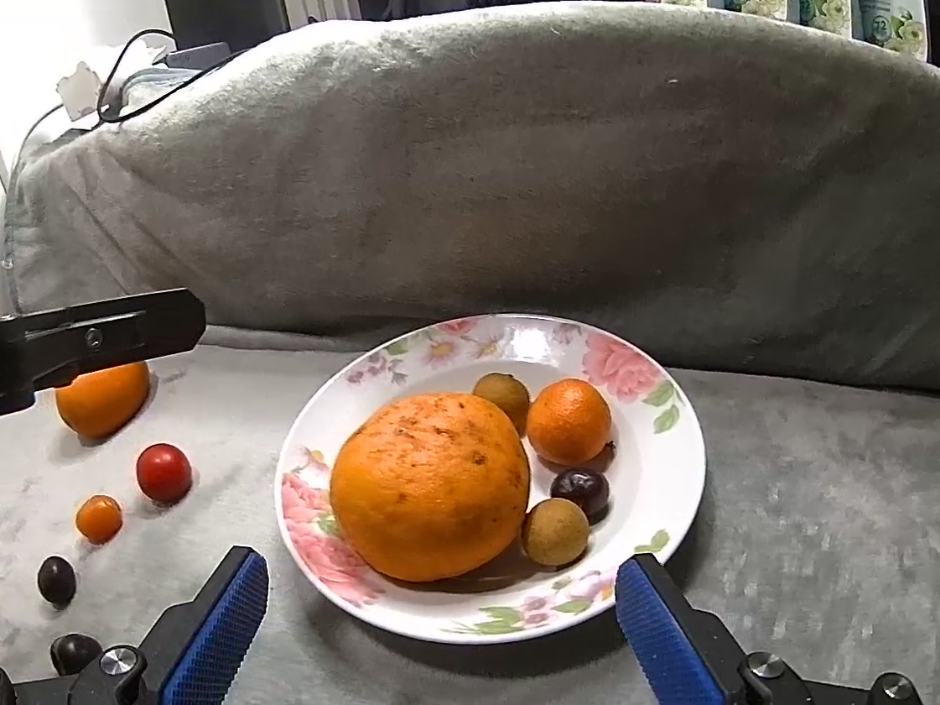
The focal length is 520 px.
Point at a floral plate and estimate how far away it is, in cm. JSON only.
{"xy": [672, 427], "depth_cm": 20.0}
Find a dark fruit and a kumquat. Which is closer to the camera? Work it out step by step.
Dark fruit: at (581, 489), depth: about 19.4 cm
Kumquat: at (99, 519), depth: about 23.3 cm
Compare the depths: 19.4 < 23.3
Answer: dark fruit
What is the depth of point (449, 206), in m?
0.243
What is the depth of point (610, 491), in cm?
20.3
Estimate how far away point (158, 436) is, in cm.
29.8
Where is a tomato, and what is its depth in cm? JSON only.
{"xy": [164, 472], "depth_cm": 24.3}
